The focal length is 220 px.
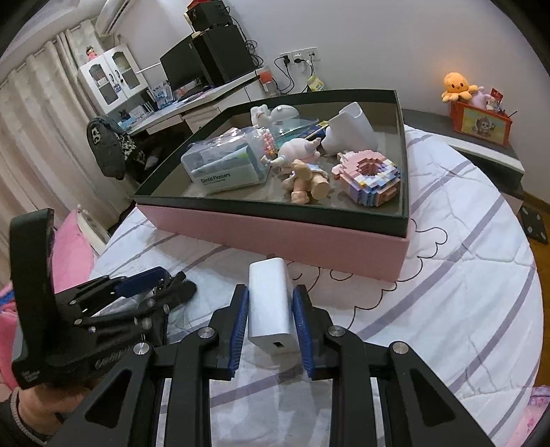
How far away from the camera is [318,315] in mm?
91

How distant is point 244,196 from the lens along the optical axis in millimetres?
233

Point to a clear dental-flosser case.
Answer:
(223, 161)

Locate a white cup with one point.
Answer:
[350,134]

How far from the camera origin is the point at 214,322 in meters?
0.084

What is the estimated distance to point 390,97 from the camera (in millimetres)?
220

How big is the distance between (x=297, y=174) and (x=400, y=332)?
134mm

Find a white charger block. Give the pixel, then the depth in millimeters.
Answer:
(269,306), 107 millimeters

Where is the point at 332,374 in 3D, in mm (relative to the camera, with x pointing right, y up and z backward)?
(21, -54, -63)

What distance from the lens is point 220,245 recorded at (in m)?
0.202

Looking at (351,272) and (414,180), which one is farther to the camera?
(414,180)

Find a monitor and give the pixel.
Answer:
[181,62]

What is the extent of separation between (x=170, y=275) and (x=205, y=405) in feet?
0.541

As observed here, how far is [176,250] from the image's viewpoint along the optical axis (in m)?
0.219

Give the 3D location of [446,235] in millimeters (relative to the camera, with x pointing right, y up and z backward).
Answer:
(133, -7, -130)

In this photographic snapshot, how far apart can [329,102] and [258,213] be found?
0.230 meters

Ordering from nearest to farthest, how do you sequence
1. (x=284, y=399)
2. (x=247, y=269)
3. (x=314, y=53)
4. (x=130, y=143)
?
1. (x=284, y=399)
2. (x=247, y=269)
3. (x=314, y=53)
4. (x=130, y=143)

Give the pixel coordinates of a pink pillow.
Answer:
(73, 253)

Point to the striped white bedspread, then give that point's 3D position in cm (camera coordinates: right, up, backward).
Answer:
(448, 278), at (12.0, -3.5, -11.0)

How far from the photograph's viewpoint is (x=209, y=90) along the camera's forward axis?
1.107 metres

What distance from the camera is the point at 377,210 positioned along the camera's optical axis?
0.162 meters

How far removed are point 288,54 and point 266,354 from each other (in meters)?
1.446
